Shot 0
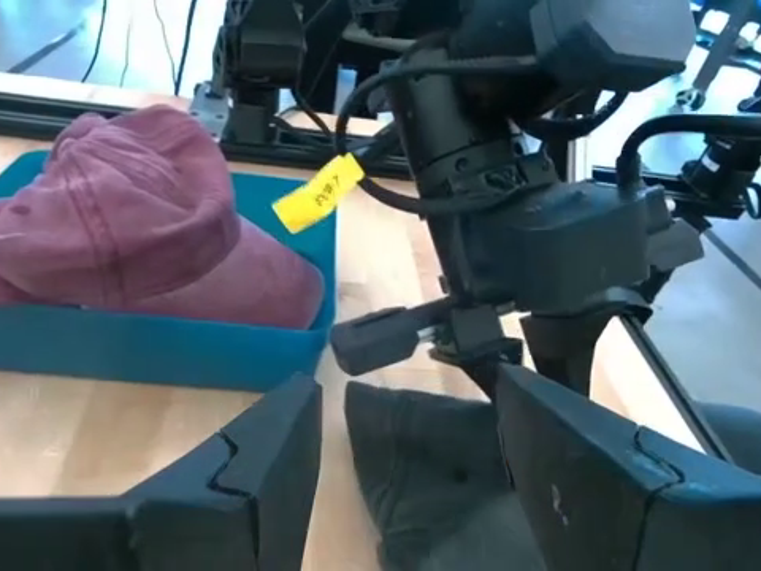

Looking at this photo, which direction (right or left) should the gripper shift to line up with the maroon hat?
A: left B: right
A: left
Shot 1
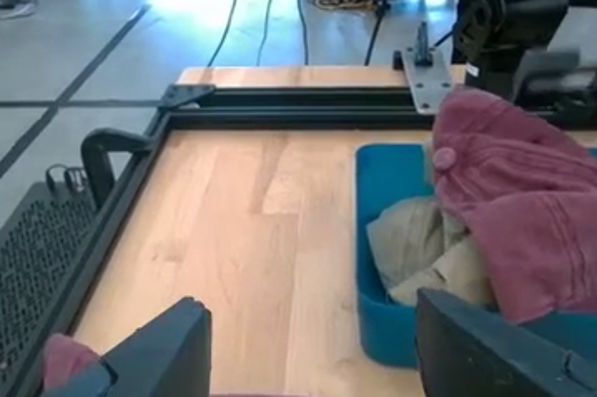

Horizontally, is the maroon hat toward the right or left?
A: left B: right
B: right
